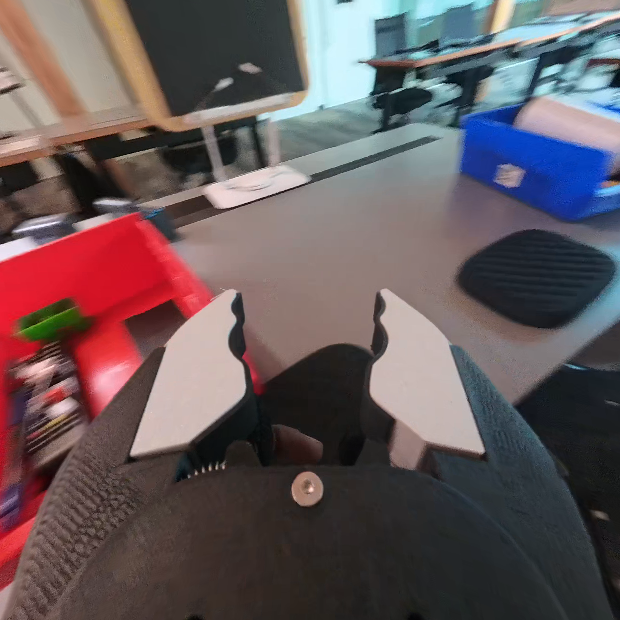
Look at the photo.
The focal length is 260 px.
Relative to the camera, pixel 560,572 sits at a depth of 4 cm.
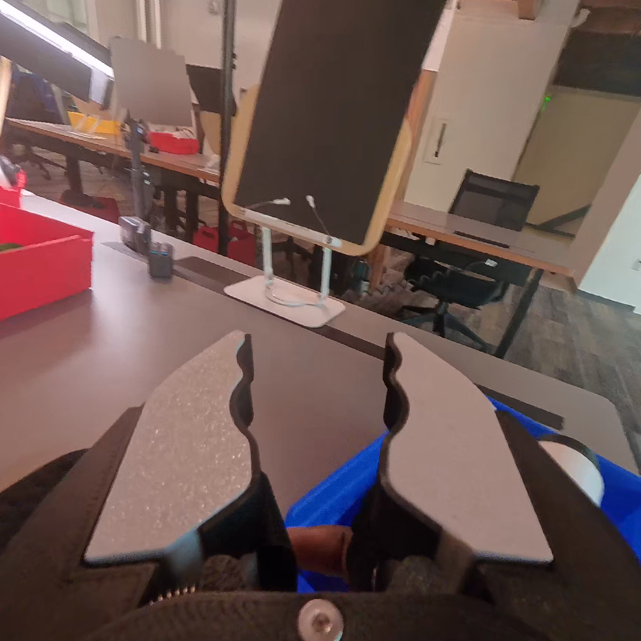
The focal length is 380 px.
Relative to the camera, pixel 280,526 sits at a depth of 12 cm.
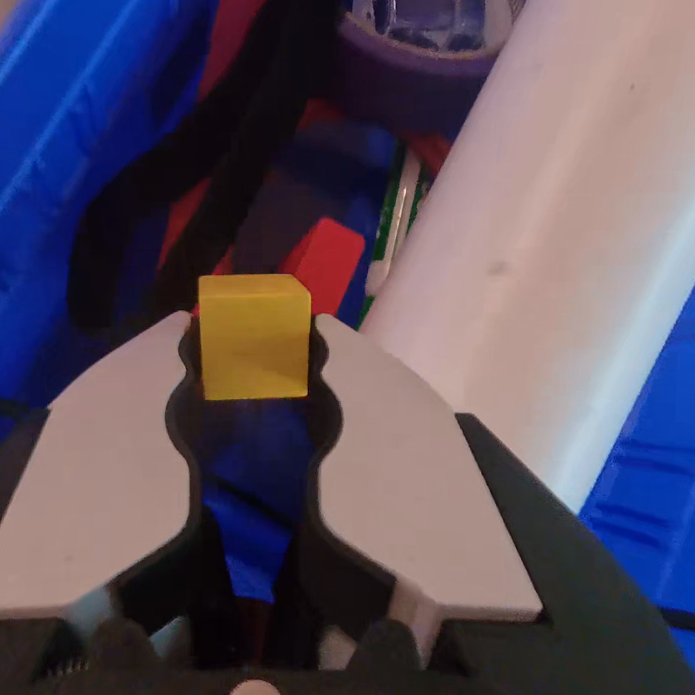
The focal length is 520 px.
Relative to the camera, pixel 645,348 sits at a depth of 14 cm.
